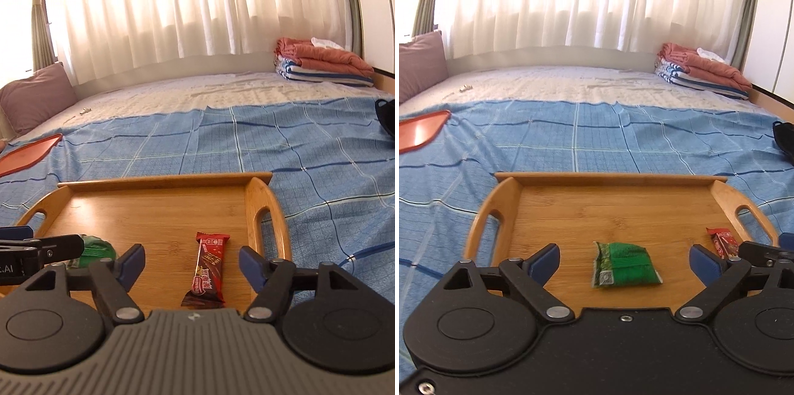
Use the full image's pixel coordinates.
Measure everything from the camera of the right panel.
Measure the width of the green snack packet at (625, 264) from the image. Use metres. 0.057 m
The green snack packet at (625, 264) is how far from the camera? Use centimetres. 20.7 cm
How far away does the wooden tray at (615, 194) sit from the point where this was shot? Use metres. 0.315 m
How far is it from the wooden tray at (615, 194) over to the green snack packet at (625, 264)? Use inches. 5.0 in
